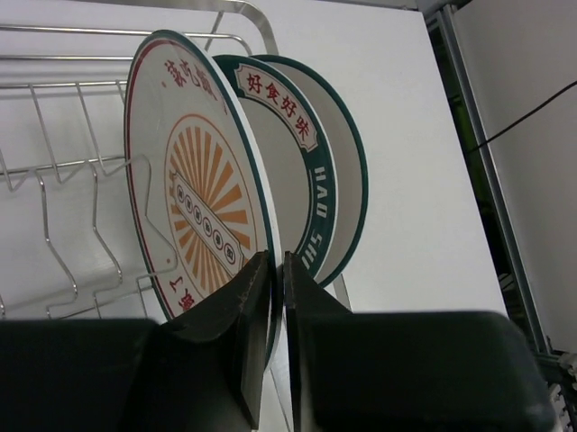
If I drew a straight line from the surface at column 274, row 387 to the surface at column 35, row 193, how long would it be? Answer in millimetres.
Approx. 271 mm.
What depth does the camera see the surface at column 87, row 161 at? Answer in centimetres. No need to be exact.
Approx. 29 cm.
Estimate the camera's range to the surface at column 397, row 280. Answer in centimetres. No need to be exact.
Approx. 46 cm.
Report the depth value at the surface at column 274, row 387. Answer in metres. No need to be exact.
Approx. 0.35 m.
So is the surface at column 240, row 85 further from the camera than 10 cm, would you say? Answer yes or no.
Yes.
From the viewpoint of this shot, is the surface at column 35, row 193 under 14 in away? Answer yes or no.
Yes.
